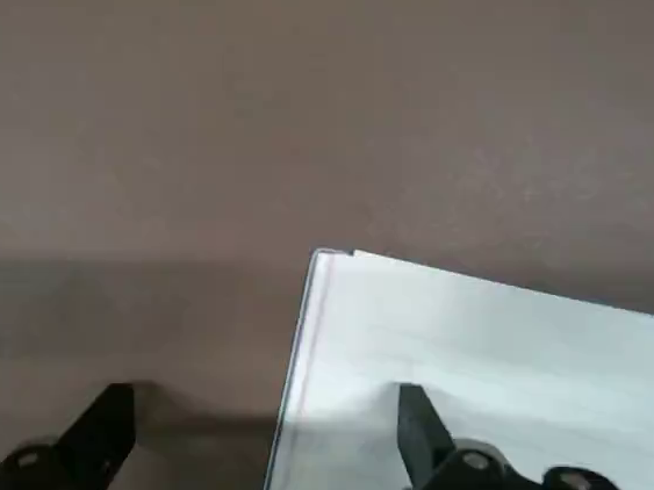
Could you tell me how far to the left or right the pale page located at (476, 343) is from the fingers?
My estimate is 0.07 meters right.
